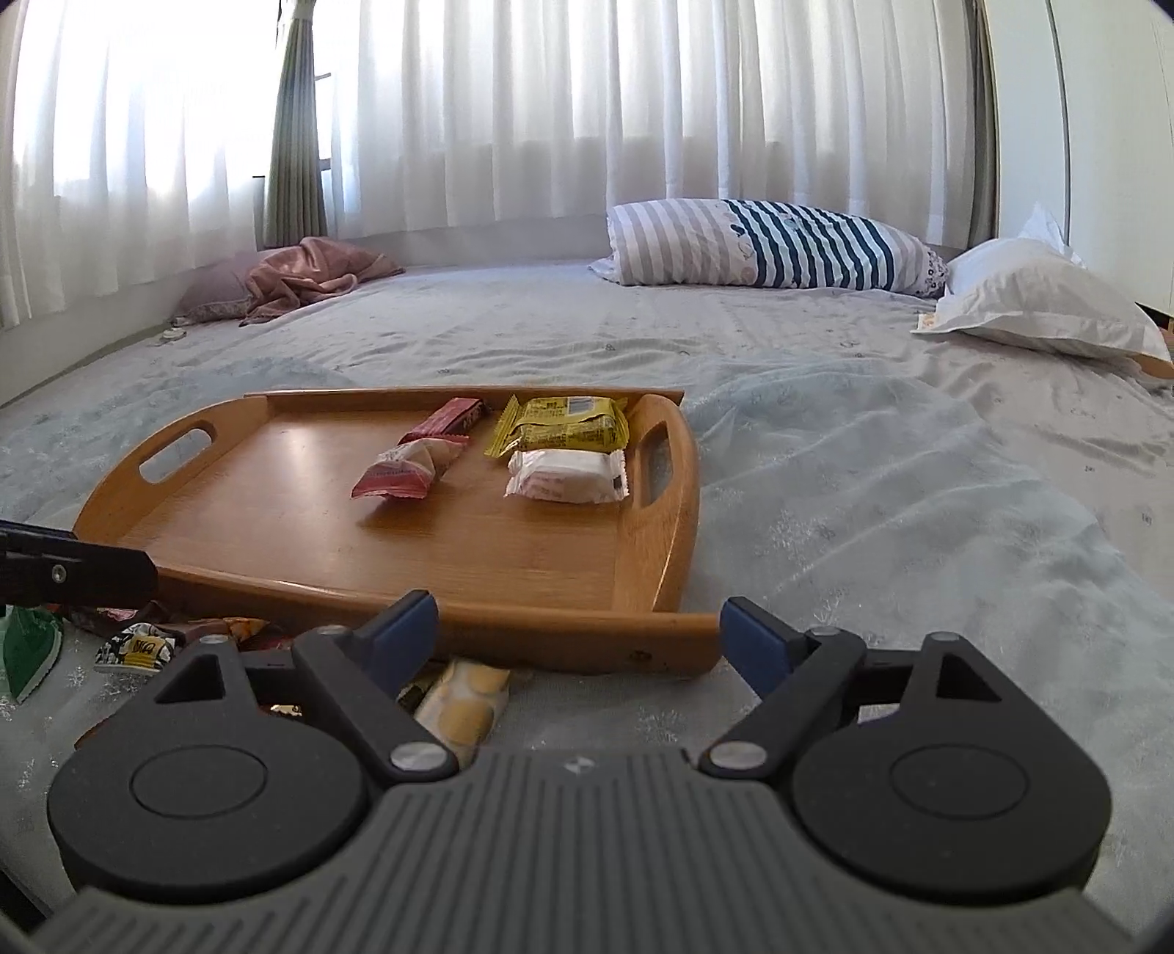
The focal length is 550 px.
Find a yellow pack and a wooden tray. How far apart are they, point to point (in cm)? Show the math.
Yellow pack: at (548, 422), depth ≈ 34.4 cm
Wooden tray: at (258, 528), depth ≈ 26.2 cm
Gap across the image ≈ 16.8 cm
Depth gap = 34.4 - 26.2 = 8.2 cm
Total distance = √(gap across the image² + depth gap²) = √(16.8² + 8.2²) = 18.7 cm
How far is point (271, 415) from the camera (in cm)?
41.4
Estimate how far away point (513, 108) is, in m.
1.438
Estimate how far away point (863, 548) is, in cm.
23.8
